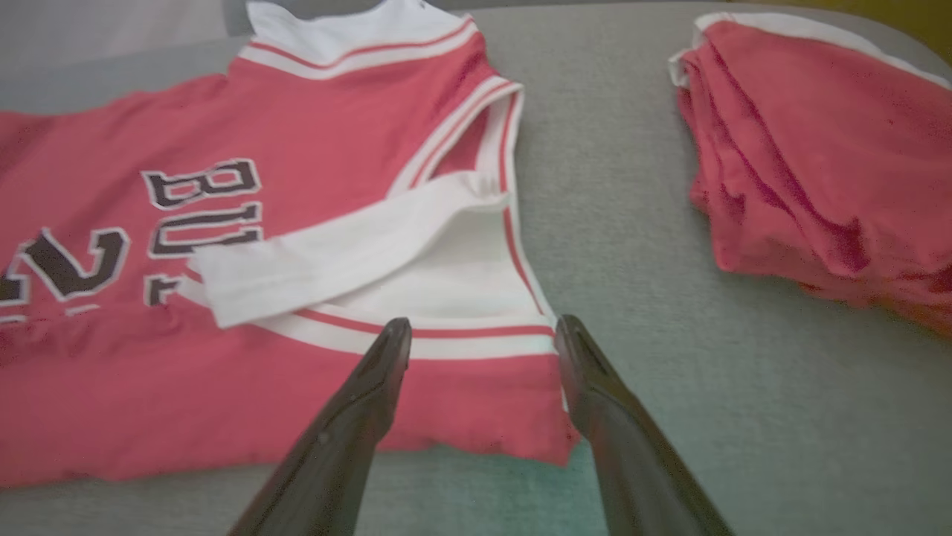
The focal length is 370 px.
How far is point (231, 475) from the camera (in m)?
0.146
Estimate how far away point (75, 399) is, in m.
0.146
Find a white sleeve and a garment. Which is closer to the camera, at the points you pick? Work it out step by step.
White sleeve: at (276, 276), depth ≈ 15.5 cm
Garment: at (318, 161), depth ≈ 19.9 cm
Depths: 15.5 < 19.9
Closer: white sleeve
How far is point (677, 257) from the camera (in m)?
0.167
